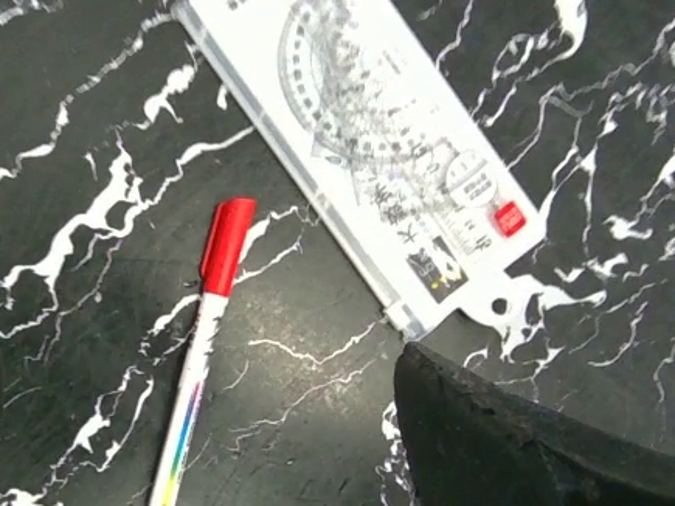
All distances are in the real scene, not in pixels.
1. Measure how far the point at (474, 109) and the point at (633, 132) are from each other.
Roughly 79 millimetres.
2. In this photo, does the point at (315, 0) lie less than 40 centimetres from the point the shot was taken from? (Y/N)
Y.
